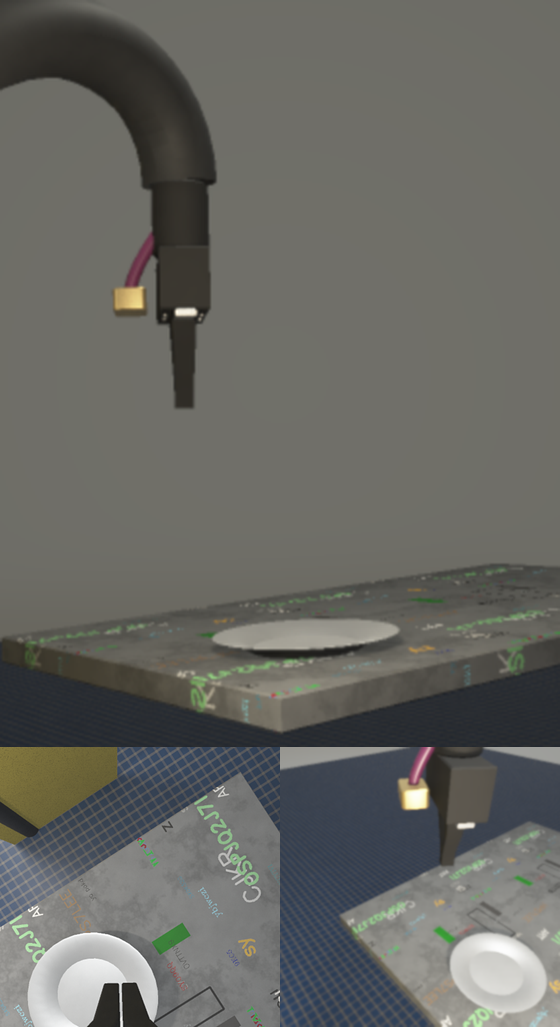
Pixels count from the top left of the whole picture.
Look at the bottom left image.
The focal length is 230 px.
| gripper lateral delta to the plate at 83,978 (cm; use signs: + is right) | -5.2 |
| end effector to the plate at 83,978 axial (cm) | 24.1 |
